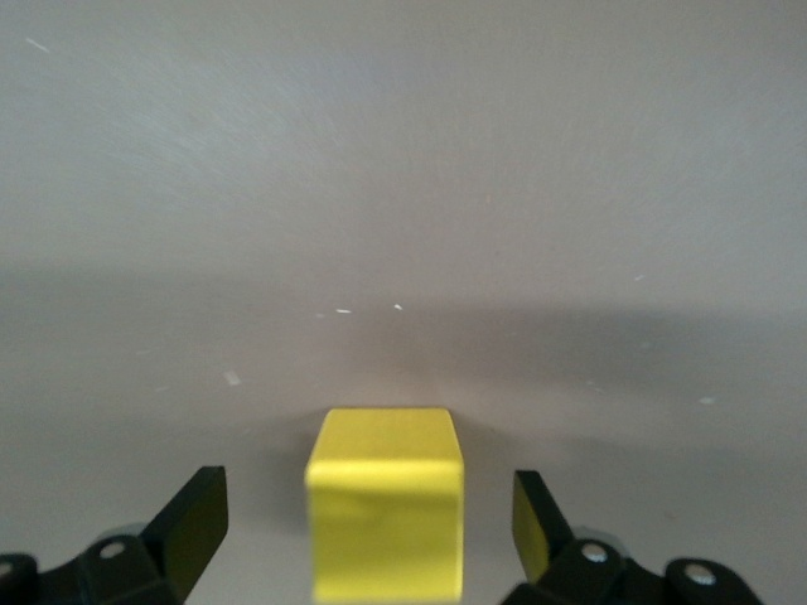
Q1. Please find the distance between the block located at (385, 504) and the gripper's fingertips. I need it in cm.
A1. 2.2

